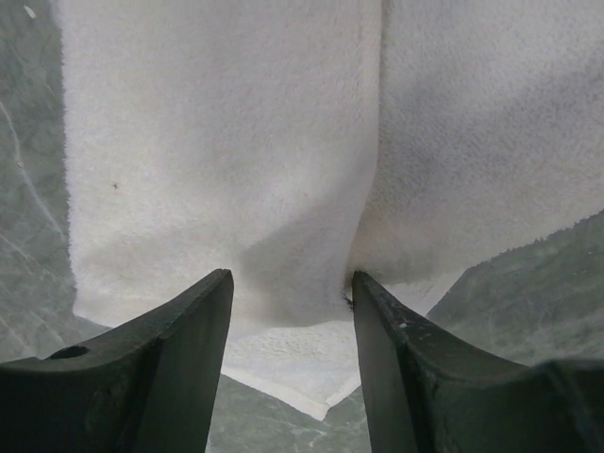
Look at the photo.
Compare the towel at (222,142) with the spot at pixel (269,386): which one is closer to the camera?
towel at (222,142)
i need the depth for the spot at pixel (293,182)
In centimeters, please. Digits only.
14.5
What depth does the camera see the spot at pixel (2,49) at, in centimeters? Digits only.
15.0
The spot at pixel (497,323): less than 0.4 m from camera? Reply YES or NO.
YES
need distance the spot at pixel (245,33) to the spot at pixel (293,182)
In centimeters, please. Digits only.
5.0
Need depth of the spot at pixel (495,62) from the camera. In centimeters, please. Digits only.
11.6
